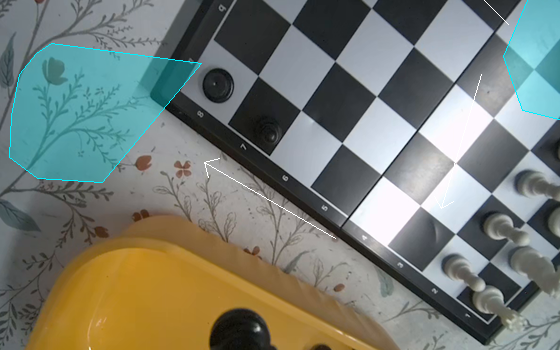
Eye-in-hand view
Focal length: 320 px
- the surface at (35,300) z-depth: 215 mm.
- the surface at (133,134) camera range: 199 mm.
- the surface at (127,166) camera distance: 203 mm.
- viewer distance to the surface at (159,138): 202 mm.
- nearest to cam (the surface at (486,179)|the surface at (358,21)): The surface at (358,21).
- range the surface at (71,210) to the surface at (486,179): 273 mm.
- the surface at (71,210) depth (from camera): 204 mm.
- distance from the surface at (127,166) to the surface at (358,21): 165 mm.
